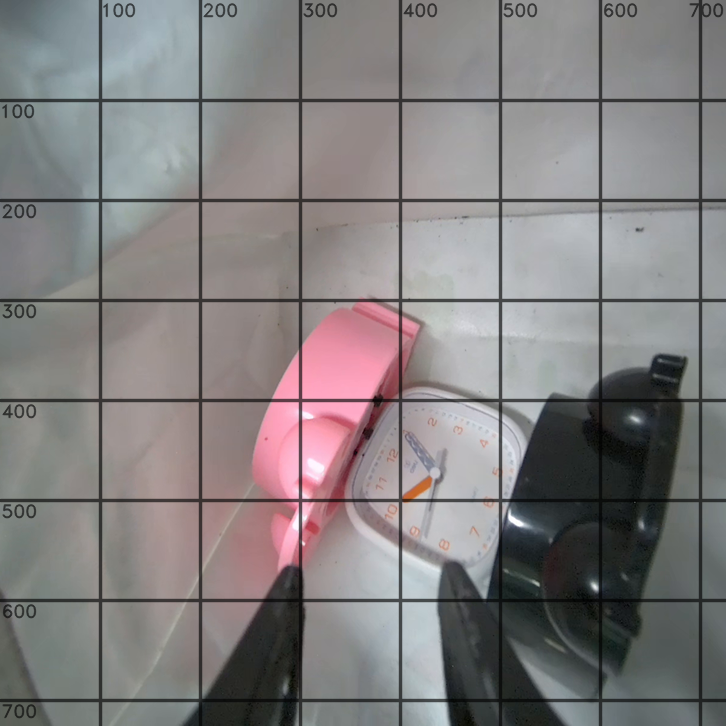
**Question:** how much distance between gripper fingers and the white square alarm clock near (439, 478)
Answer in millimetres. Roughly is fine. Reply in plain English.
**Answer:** Straight-line range from the fingertips to the white square alarm clock near (439, 478): 124 mm.

